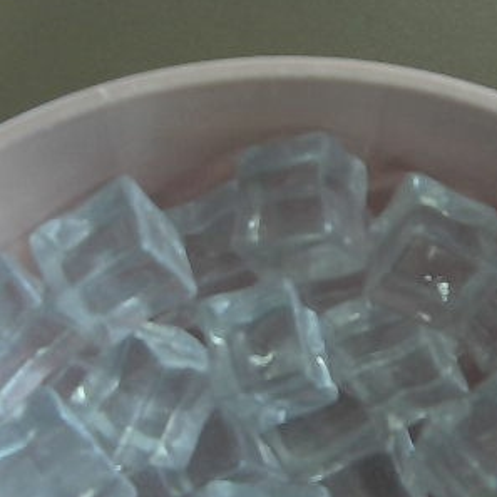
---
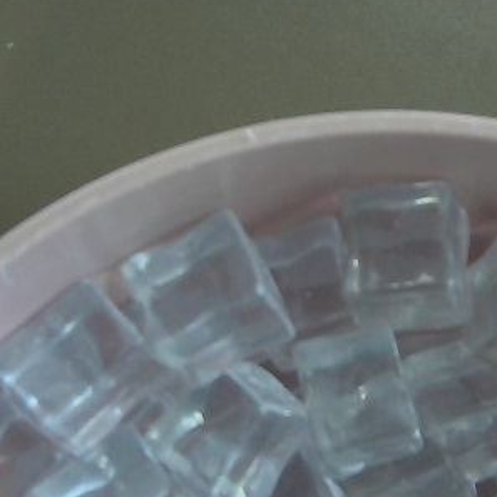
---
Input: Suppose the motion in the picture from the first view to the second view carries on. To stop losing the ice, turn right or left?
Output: Right.
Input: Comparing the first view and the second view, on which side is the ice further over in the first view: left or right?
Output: Left.
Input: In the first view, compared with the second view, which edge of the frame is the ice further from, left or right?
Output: Right.
